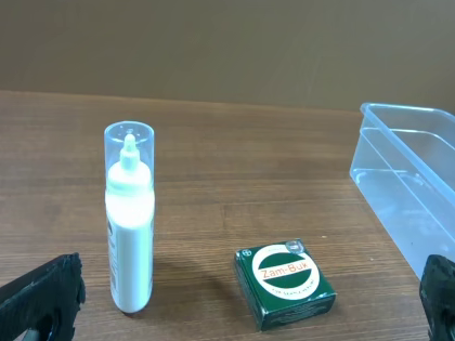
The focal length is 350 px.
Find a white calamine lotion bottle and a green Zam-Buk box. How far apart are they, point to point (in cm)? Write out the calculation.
White calamine lotion bottle: pixel (129, 135), depth ≈ 21.2 cm
Green Zam-Buk box: pixel (286, 287), depth ≈ 27.3 cm
Offset across the image ≈ 15.3 cm
Depth offset = 27.3 - 21.2 = 6.1 cm
Total distance = √(offset across the image² + depth offset²) = √(15.3² + 6.1²) = 16.5 cm
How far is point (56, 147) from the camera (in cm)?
43.2
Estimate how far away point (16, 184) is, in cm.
36.3
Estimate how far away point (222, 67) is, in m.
0.596
